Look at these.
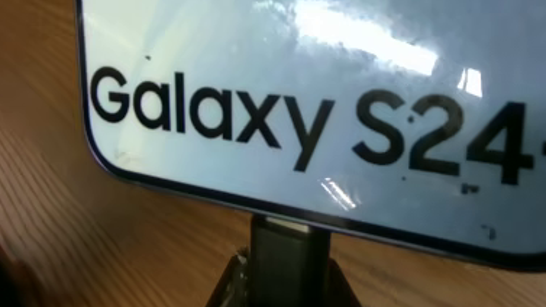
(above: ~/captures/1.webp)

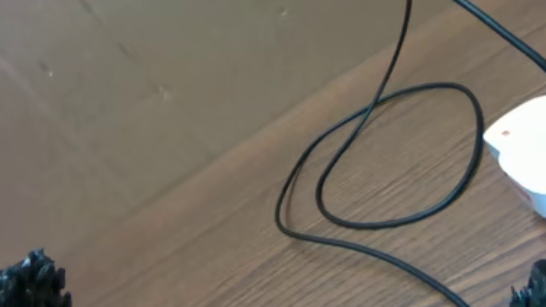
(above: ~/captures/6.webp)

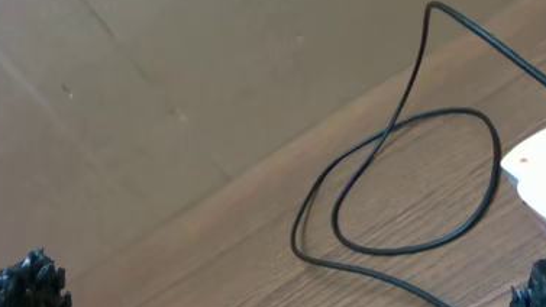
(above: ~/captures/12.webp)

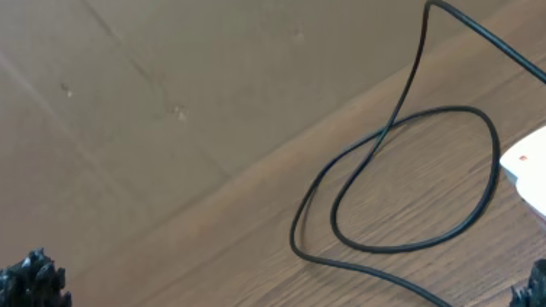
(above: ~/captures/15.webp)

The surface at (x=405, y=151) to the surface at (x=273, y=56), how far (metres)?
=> 0.231
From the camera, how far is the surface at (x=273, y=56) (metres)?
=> 0.600
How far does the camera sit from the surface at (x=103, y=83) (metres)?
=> 0.618
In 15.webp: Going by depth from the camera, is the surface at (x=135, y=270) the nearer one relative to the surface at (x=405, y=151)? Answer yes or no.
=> no
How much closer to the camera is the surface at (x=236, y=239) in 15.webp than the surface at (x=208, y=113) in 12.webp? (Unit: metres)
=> 0.108
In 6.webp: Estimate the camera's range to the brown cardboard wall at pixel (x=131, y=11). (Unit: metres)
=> 0.575
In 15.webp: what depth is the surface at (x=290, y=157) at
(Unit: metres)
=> 0.597
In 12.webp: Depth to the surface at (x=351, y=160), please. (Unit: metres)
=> 0.504
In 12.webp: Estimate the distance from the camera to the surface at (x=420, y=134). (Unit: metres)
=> 0.461
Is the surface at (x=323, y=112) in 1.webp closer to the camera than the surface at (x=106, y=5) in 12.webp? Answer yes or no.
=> yes
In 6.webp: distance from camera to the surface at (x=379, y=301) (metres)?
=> 0.313
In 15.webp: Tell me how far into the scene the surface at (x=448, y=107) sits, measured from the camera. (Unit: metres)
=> 0.456
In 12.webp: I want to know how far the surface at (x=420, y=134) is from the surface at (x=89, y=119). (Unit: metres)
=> 0.431
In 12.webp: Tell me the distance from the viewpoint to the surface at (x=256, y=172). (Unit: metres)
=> 0.633
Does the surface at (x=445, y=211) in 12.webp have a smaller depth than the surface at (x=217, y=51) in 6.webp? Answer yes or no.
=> yes
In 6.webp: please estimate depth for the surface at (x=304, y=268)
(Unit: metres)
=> 0.383
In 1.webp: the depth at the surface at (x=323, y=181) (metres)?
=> 0.061
